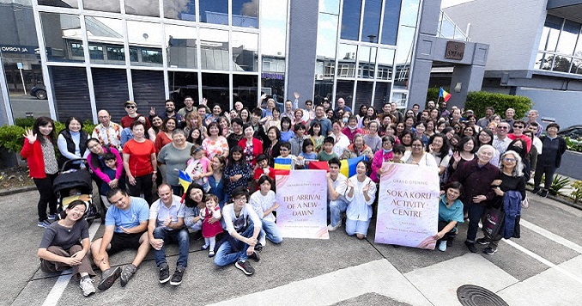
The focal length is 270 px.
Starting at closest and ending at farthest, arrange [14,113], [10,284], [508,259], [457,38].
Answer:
[10,284] → [508,259] → [14,113] → [457,38]

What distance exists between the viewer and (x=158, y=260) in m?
3.66

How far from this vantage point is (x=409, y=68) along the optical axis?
11.7 m

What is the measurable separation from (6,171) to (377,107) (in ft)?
39.8

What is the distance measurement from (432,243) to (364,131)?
2.87m

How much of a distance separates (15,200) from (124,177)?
2.76 metres

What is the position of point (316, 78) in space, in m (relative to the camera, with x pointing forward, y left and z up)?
(10.26, -0.96, 2.81)

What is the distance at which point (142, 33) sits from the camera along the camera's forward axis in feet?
25.8

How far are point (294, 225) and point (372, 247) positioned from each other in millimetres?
1334

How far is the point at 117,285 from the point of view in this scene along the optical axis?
3412mm

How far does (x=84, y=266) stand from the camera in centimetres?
342

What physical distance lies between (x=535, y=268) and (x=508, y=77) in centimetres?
1558

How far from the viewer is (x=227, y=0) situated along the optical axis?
28.0 feet

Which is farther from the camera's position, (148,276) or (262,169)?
(262,169)

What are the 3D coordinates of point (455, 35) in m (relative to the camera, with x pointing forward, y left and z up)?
(12.91, -7.82, 5.57)

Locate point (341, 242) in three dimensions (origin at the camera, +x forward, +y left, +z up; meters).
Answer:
(4.54, -0.84, -1.50)

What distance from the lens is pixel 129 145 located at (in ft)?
14.8

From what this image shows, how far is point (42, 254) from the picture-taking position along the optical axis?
10.6 ft

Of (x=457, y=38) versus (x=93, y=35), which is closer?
(x=93, y=35)

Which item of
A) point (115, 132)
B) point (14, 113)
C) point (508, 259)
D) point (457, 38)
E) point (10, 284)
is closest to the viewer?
point (10, 284)

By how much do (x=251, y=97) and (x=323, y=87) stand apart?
2.84 m

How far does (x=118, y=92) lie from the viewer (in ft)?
26.1
